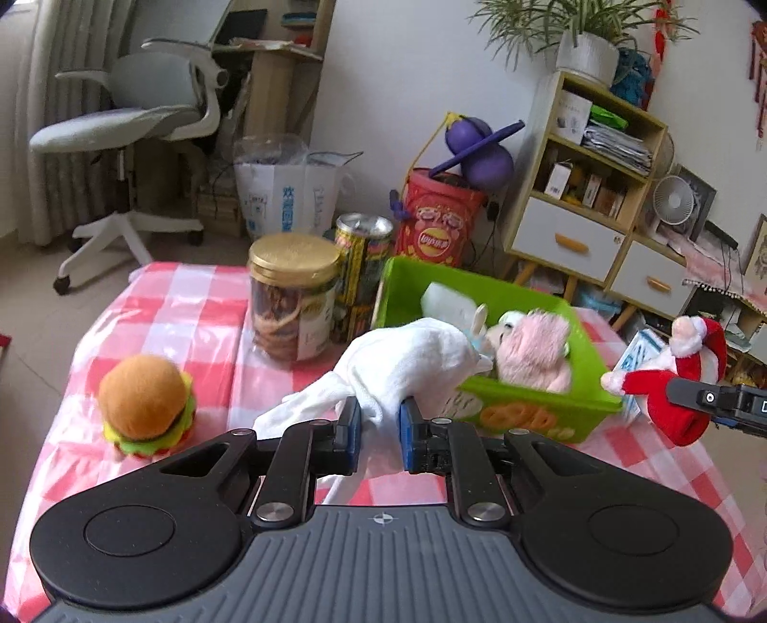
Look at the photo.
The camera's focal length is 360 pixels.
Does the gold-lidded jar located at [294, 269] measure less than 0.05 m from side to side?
No.

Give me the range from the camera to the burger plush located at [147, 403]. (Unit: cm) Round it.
19 cm.

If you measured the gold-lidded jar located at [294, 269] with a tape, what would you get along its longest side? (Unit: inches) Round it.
5 in.

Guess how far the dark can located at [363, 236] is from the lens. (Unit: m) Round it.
0.32 m.

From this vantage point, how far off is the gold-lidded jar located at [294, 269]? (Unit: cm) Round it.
28 cm.

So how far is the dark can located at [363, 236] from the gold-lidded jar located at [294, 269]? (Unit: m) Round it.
0.07 m.

